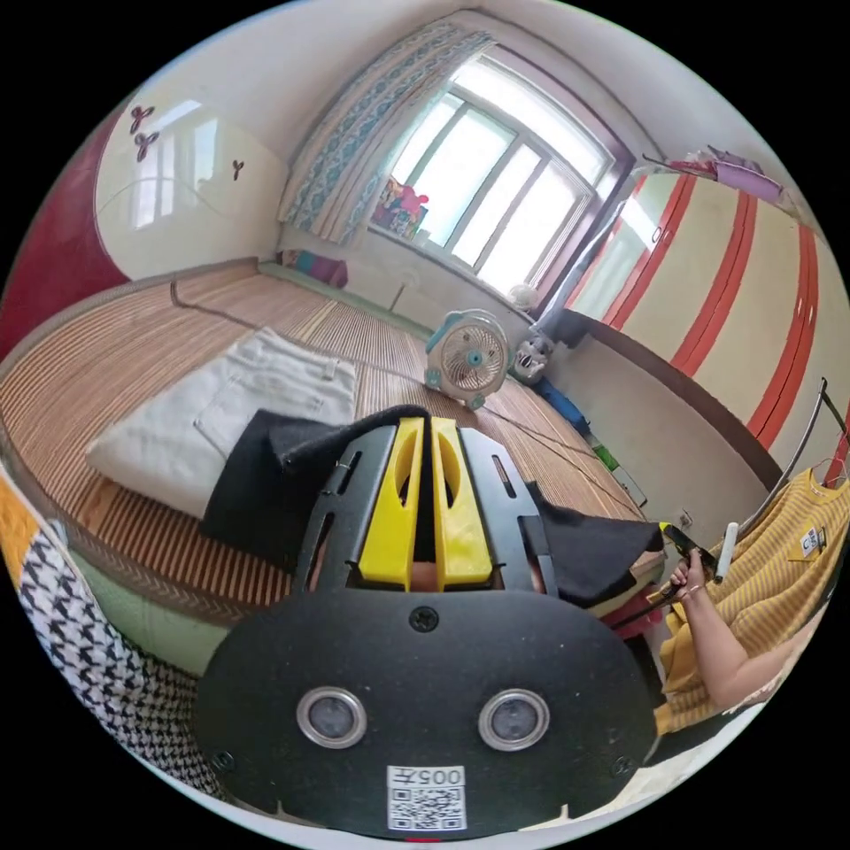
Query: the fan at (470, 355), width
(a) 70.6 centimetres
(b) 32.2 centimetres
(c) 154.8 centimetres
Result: (b) 32.2 centimetres
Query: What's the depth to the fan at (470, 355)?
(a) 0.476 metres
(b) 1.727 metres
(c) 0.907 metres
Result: (c) 0.907 metres
